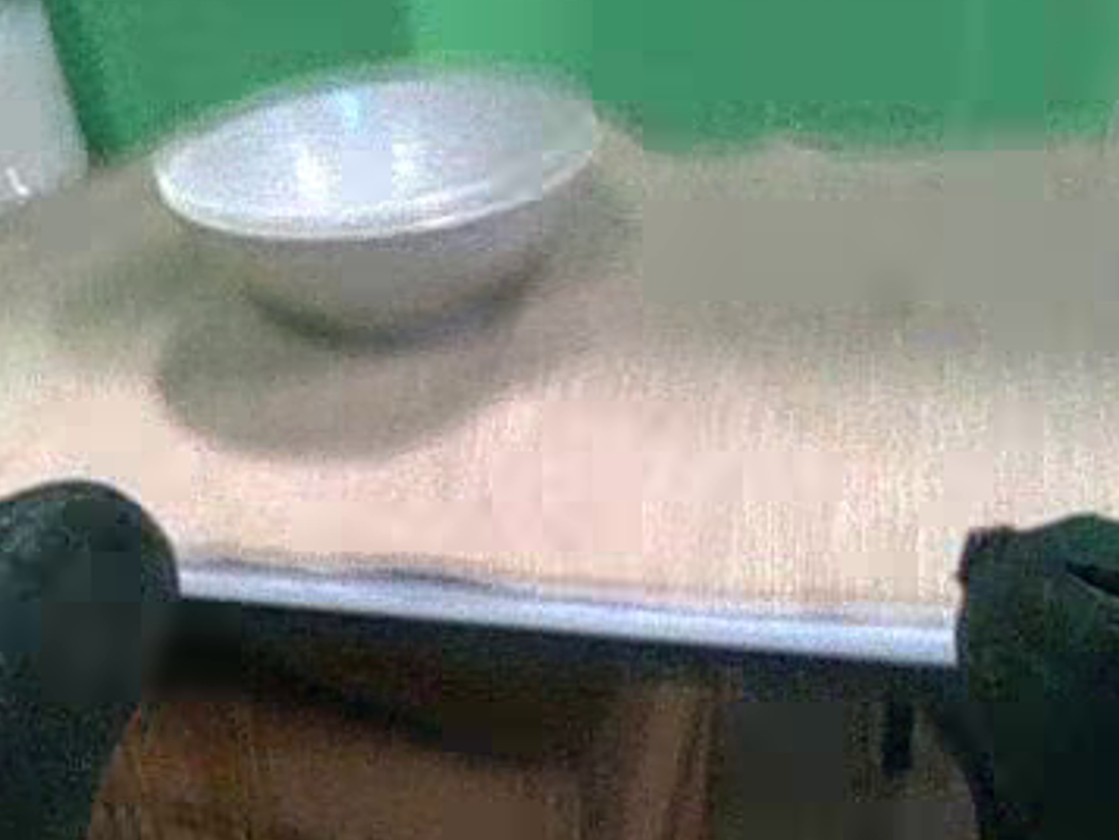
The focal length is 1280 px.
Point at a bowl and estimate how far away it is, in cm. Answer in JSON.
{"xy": [412, 224], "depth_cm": 40.1}
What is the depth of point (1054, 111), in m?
0.548
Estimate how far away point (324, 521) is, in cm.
37.5
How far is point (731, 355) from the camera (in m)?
0.433
